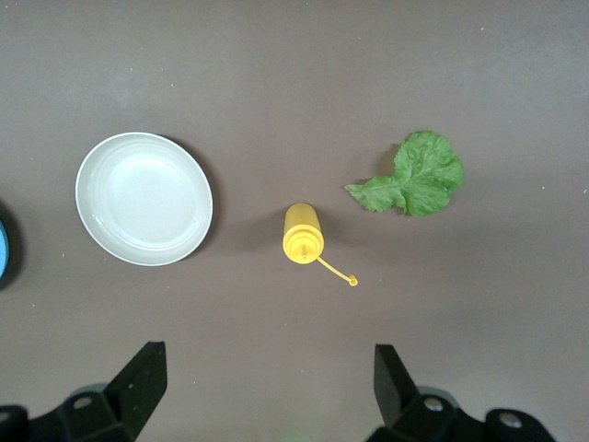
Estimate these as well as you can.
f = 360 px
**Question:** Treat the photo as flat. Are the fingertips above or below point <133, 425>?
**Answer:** above

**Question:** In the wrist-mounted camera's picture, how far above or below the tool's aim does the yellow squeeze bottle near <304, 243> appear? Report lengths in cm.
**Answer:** up by 0.9

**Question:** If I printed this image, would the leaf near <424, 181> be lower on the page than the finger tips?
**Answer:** no

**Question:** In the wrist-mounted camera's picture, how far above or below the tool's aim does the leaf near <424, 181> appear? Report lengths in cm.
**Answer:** up by 7.8

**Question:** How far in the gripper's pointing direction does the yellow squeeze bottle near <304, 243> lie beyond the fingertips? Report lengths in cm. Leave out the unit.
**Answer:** 23.7

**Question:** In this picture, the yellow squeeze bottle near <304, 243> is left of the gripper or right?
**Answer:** right

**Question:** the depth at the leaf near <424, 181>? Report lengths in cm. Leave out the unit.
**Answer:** 52.1

